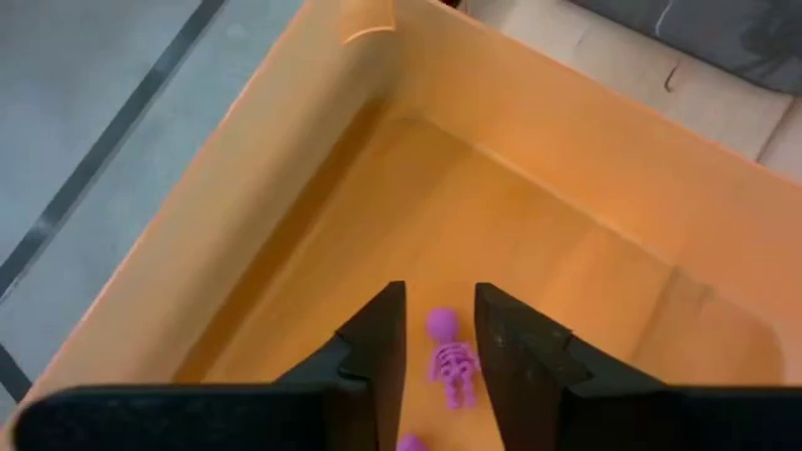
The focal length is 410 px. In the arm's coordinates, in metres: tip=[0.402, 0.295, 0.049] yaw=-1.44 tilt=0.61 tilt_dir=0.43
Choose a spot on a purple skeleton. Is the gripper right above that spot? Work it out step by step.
Purple skeleton: at (451, 361)
Going straight down, the gripper lands at: (455, 306)
Offset right in the image ≈ -0.002 m
Offset up in the image ≈ -0.019 m
Image right, in the arm's axes = (cos(yaw), sin(yaw)) = (cos(-1.44), sin(-1.44)) = (0.130, -0.991)
Image up, in the arm's axes = (-sin(yaw), cos(yaw)) = (0.991, 0.130)
Move = offset right × image right + offset up × image up = -0.002 × (0.130, -0.991) + (-0.019) × (0.991, 0.130) = (-0.019, 0.000) m
Target = tip + move = (0.402, 0.295) + (-0.019, 0.000) = (0.383, 0.295) m
Length of the move = √((-0.019)² + 0.000²) = 0.019 m
Lined up (within 0.02 m)? 0.019 < 0.02, so yes
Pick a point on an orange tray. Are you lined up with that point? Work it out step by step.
Orange tray: at (552, 163)
Going straight down, the gripper lands at: (455, 306)
Offset right in the image ≈ 0.035 m
Offset up in the image ≈ 0.046 m
Image right, in the arm's axes = (cos(yaw), sin(yaw)) = (cos(-1.44), sin(-1.44)) = (0.130, -0.991)
Image up, in the arm's axes = (-sin(yaw), cos(yaw)) = (0.991, 0.130)
Move = offset right × image right + offset up × image up = 0.035 × (0.130, -0.991) + 0.046 × (0.991, 0.130) = (0.050, -0.029) m
Target = tip + move = (0.402, 0.295) + (0.050, -0.029) = (0.452, 0.266) m
Length of the move = √(0.050² + (-0.029)²) = 0.058 m
Lined up (within 0.02 m)? 0.058 ≥ 0.02, so no
